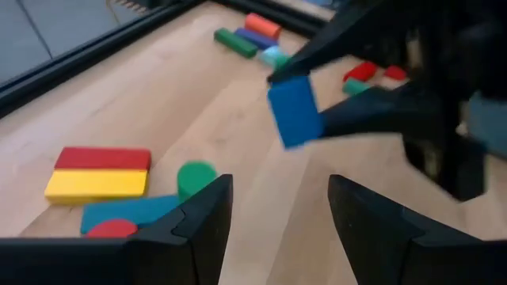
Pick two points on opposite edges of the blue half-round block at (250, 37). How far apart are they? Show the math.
Real size ~ 6.5 cm
Edge pixels: (236, 31), (271, 46)
Apparent size = sqrt((271 - 236)**2 + (46 - 31)**2) = 38 px
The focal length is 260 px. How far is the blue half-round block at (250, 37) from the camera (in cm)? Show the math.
Depth = focal length * real size / apparent size = 260 * 6.5 / 38 = 44.5 cm
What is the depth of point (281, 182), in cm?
27.2
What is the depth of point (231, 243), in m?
0.22
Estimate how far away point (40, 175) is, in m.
0.23
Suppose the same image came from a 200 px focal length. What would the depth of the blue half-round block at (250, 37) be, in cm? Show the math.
Depth = focal length * real size / apparent size = 200 * 6.5 / 38 = 34.2 cm
